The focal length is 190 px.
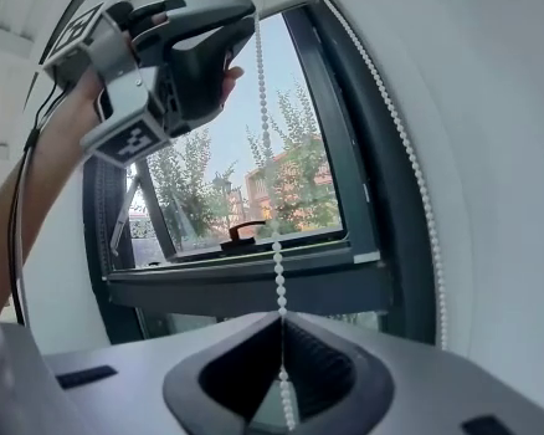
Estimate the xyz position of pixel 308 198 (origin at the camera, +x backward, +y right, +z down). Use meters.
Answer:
(-0.467, 0.093, -0.049)

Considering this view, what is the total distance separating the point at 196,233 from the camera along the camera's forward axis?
2.003 feet

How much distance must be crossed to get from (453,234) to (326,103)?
0.708 feet

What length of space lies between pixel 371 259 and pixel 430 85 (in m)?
0.184

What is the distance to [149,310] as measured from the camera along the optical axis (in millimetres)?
378

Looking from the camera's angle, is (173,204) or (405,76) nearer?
(405,76)

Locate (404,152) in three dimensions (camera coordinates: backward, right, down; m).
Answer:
(-0.160, 0.134, -0.067)

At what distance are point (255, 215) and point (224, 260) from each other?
23.3 cm

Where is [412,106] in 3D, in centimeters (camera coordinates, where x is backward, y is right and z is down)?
(-12.9, 12.5, -10.1)

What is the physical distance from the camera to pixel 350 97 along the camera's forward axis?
0.670ft

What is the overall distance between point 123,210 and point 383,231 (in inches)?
28.66

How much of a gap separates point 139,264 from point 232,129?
54.5 cm

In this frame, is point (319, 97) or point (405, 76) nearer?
point (405, 76)

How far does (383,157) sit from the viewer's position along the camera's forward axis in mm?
171

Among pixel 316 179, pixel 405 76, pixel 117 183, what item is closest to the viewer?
pixel 405 76

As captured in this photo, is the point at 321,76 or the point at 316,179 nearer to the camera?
the point at 321,76

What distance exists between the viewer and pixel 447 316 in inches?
4.84

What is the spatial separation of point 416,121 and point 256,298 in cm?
30.1

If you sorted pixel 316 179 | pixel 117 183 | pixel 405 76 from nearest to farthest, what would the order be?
pixel 405 76, pixel 316 179, pixel 117 183

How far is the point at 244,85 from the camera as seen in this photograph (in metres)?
0.459

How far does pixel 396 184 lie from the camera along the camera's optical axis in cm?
16.4

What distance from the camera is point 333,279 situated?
0.236 meters

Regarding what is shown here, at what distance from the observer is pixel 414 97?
122 millimetres
